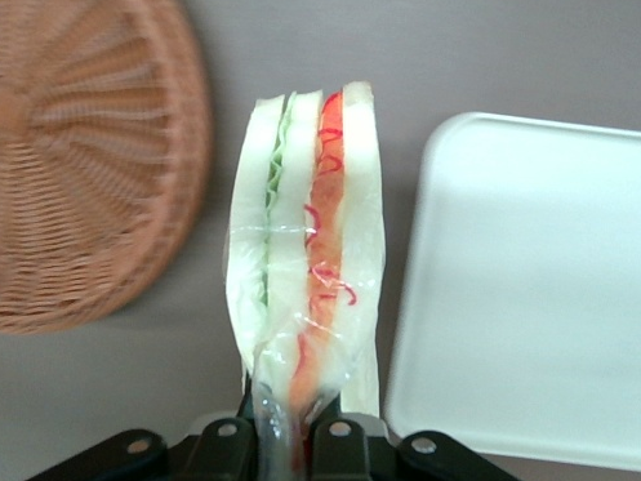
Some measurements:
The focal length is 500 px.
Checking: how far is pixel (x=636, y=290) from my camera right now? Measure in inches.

14.3 in

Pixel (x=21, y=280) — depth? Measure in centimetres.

36.7 cm

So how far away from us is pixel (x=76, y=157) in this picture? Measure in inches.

13.8 in

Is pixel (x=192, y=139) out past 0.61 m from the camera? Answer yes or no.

no

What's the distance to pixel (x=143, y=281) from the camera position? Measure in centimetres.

32.4 cm

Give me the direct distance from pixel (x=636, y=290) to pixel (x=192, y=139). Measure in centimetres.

33.1 cm

